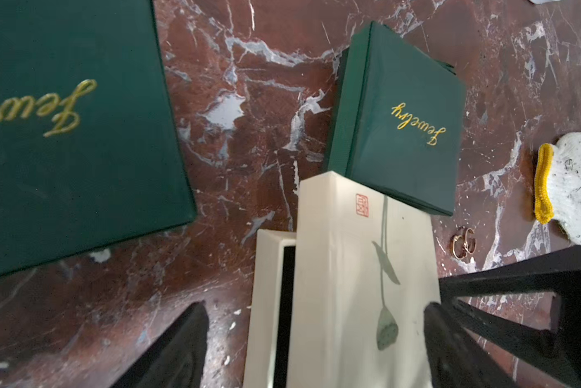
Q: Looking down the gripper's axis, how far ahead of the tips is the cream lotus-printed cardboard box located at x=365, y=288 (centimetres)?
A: 1.6 centimeters
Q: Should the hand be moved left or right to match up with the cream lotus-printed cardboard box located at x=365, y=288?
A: right
